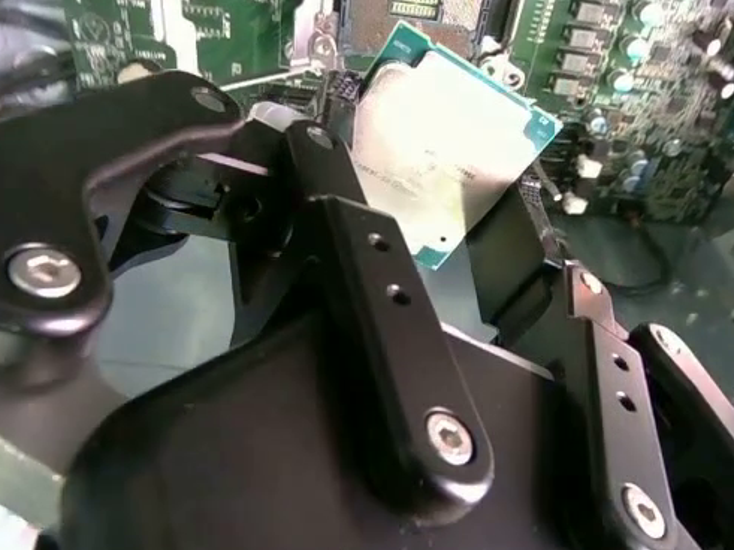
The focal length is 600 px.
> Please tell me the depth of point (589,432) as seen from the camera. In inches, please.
3.3 in from the camera.
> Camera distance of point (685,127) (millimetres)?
265 mm.
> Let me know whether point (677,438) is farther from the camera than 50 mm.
Yes
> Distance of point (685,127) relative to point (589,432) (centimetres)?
Estimated: 23.3 cm.
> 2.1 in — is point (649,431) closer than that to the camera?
No
